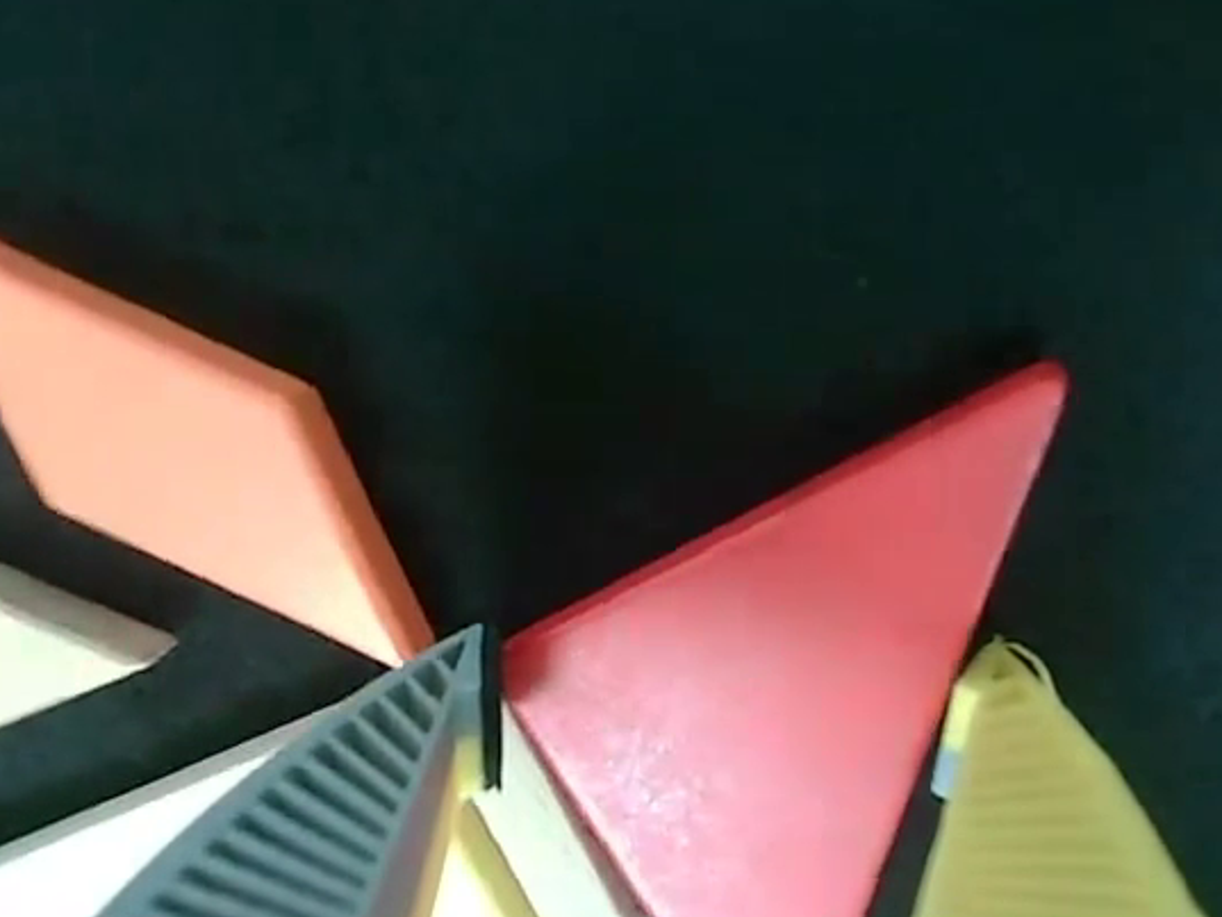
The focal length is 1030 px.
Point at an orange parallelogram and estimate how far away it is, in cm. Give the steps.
Position in the image: (158, 435)
Endpoints: (122, 539), (214, 341)
Apparent span = √((214 - 122)² + (539 - 341)²) = 218 px
Actual span ≈ 2.7 cm
Distance = focal length × actual span / apparent span = 1030 × 2.7 / 218 = 12.8 cm
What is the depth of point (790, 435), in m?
0.112
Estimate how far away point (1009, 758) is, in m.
0.099
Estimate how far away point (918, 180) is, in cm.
10.2
